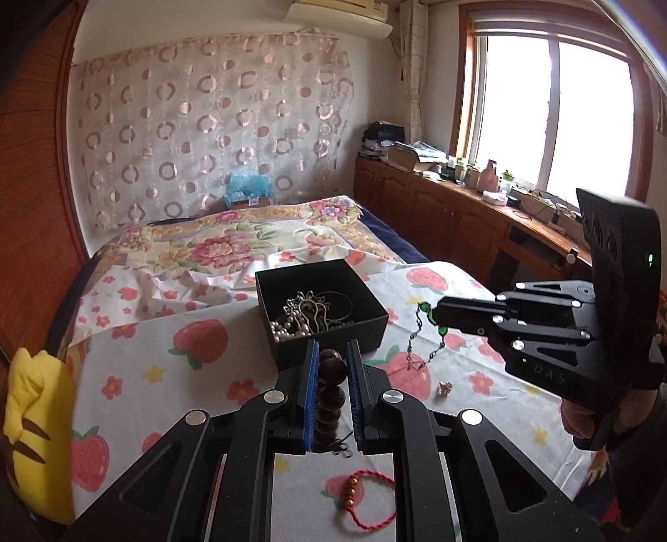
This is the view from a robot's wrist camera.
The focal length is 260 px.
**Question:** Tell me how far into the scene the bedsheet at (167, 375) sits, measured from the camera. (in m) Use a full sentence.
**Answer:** The camera is separated from the bedsheet at (167, 375) by 0.24 m.

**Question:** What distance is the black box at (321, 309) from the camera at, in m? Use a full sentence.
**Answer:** Looking through the camera, the black box at (321, 309) is about 0.34 m away.

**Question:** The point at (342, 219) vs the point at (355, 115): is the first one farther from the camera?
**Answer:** No

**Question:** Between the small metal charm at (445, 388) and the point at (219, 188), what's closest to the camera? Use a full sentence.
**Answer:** Of the small metal charm at (445, 388) and the point at (219, 188), the shallower in depth is the small metal charm at (445, 388).

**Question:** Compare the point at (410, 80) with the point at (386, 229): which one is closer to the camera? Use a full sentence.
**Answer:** The point at (410, 80) and the point at (386, 229) differ in depth, and the closer of them is the point at (386, 229).

